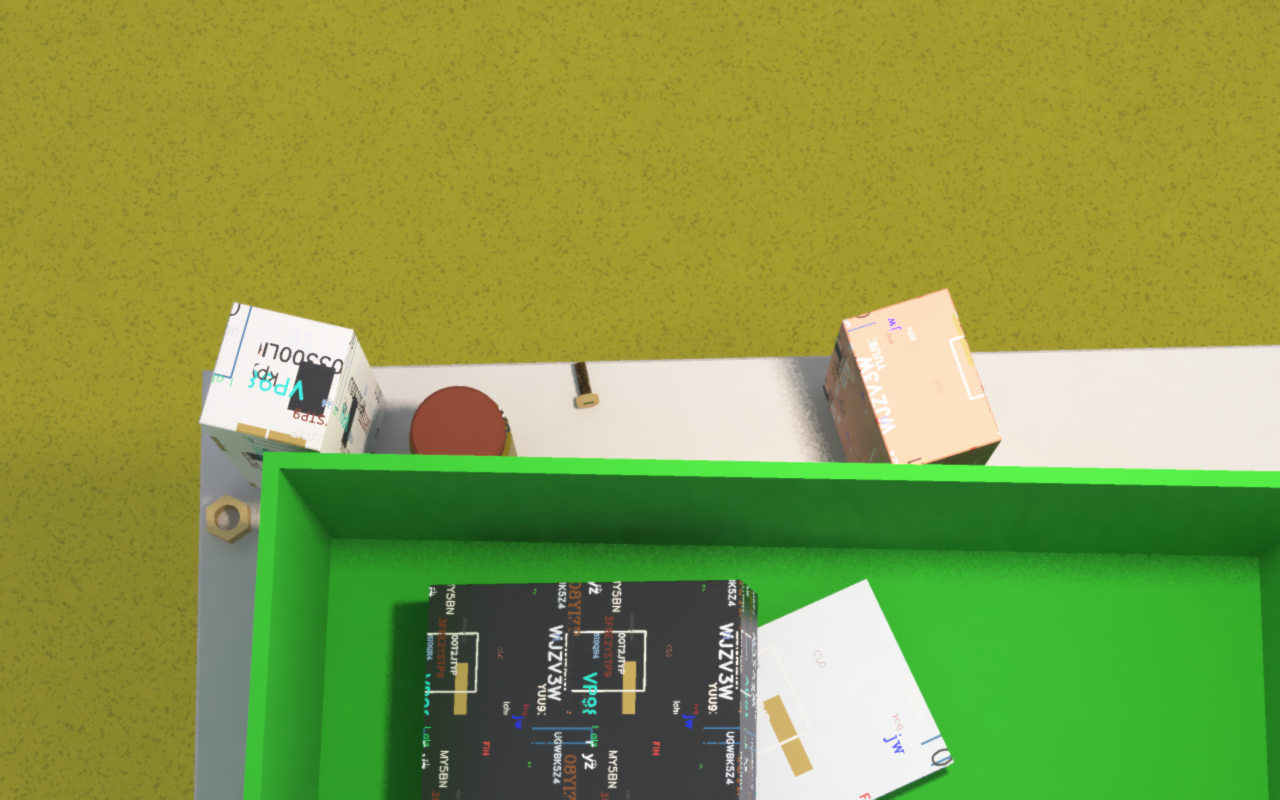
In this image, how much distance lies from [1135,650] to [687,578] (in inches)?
11.09

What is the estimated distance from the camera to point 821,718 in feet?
4.751

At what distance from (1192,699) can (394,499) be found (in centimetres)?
51.0

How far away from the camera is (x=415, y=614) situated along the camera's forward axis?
148.7 cm

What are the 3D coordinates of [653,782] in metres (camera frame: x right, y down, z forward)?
(0.008, 0.221, 1.379)

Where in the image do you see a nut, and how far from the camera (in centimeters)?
(223, 506), 149.5 centimeters

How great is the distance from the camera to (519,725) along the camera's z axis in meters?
1.405

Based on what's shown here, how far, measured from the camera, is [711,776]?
1.372m

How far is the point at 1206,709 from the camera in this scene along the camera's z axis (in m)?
1.471

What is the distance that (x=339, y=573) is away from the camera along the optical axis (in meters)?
1.493

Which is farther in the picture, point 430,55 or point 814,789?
point 430,55

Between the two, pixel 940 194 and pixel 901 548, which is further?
pixel 940 194

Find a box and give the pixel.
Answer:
[909, 388]

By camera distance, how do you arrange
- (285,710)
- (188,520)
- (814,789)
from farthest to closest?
(188,520) → (814,789) → (285,710)

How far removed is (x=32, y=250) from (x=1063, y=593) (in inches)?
55.85

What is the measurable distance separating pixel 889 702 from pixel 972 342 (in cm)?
110.5

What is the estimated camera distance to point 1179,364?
152.5cm

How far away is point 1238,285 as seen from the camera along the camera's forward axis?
99.31 inches

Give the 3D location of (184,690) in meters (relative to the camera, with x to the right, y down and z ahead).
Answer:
(-0.465, 0.296, 2.428)
